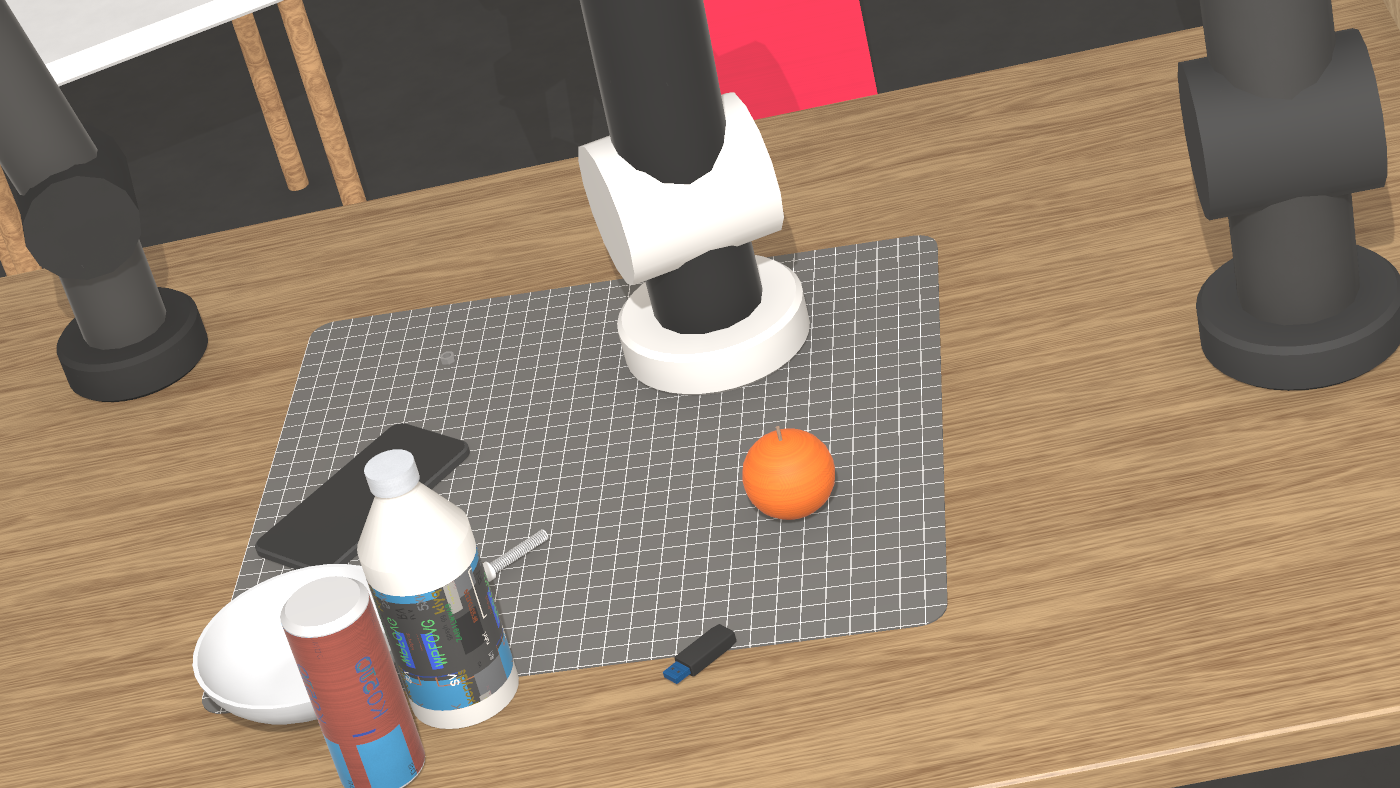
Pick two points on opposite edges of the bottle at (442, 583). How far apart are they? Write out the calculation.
Physical size ~ 6.7 cm
Endpoints: (376, 605), (483, 570)
Size in pixels = sqrt((483 - 376)**2 + (605 - 570)**2) = 113 px
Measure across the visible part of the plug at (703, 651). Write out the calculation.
Physical size ~ 5.0 cm
Endpoints: (668, 679), (731, 630)
Size in pixels = sqrt((731 - 668)**2 + (679 - 630)**2) = 80 px
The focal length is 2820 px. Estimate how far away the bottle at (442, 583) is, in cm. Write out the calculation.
Depth = focal length * physical size / size in pixels = 2820 * 6.7 / 113 = 167.2 cm
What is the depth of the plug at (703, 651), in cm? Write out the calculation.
Depth = focal length * physical size / size in pixels = 2820 * 5.0 / 80 = 176.2 cm
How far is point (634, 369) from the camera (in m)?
1.982
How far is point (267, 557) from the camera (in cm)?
190.3
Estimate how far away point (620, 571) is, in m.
1.815
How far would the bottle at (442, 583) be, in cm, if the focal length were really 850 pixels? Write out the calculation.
Depth = focal length * physical size / size in pixels = 850 * 6.7 / 113 = 50.4 cm
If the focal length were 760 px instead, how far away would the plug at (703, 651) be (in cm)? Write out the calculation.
Depth = focal length * physical size / size in pixels = 760 * 5.0 / 80 = 47.5 cm
